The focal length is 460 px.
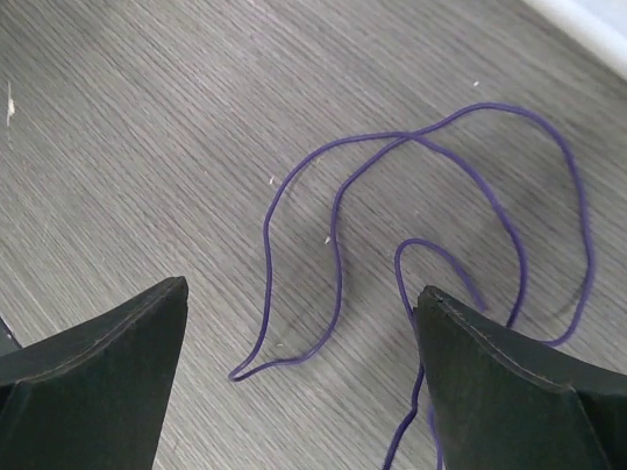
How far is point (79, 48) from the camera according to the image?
22.5cm

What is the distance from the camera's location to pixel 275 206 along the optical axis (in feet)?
0.620

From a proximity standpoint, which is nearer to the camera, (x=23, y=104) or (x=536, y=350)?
(x=536, y=350)

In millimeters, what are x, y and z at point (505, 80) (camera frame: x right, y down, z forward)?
(65, -52, 154)

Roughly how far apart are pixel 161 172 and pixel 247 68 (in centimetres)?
6.3

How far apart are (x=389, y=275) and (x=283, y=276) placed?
0.045 metres

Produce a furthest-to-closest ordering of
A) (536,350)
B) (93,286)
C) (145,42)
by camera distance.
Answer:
1. (93,286)
2. (145,42)
3. (536,350)

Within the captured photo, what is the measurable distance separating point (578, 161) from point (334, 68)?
9.3 centimetres

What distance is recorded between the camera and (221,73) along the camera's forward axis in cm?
19.6

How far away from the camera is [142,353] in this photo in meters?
0.109

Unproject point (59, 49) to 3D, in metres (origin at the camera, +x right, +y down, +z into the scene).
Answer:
(-0.130, -0.095, 0.230)

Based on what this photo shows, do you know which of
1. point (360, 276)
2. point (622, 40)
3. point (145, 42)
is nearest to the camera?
point (622, 40)

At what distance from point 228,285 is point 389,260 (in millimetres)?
72

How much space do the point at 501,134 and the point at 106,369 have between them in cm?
13.9

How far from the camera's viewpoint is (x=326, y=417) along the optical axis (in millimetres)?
186

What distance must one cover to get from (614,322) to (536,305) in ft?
0.076

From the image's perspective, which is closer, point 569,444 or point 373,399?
point 569,444

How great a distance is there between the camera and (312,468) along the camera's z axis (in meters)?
0.190

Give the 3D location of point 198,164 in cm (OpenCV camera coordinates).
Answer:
(-5.1, -3.1, 20.3)

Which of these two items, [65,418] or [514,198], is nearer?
[65,418]

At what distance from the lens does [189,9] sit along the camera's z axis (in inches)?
7.87

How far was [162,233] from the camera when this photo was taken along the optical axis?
0.212m

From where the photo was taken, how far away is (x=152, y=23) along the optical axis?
208 mm
